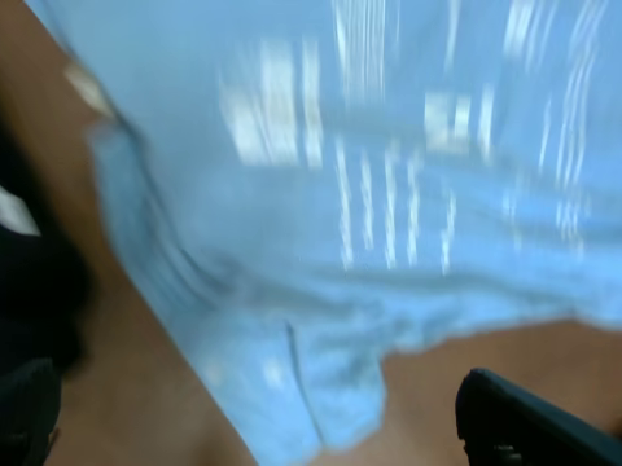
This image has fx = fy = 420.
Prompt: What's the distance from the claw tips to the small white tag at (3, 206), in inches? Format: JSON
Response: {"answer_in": 8.4}

